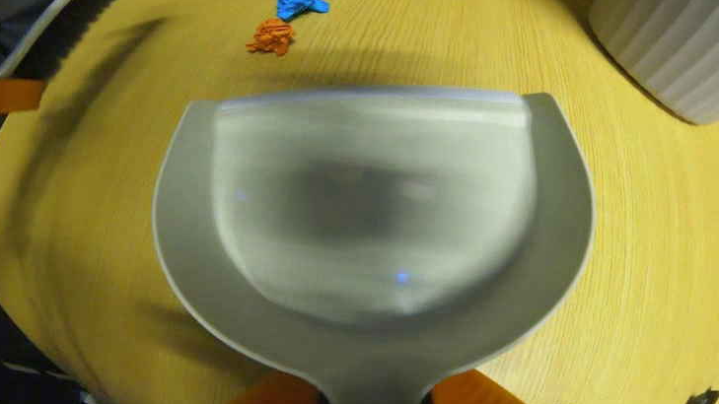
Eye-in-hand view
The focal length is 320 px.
the spot at pixel (498, 204) distance to camera: 15.0 centimetres.
closest between the blue paper scrap at (299, 1) and the grey dustpan at (372, 213): The grey dustpan.
nearer item, the spot at pixel (159, 16) vs the spot at pixel (395, 333): The spot at pixel (395, 333).
distant one of the spot at pixel (518, 286), the spot at pixel (565, 101): The spot at pixel (565, 101).
the spot at pixel (486, 390) depth estimate: 8.9 centimetres.
the spot at pixel (539, 43) distance from lens: 19.2 centimetres.
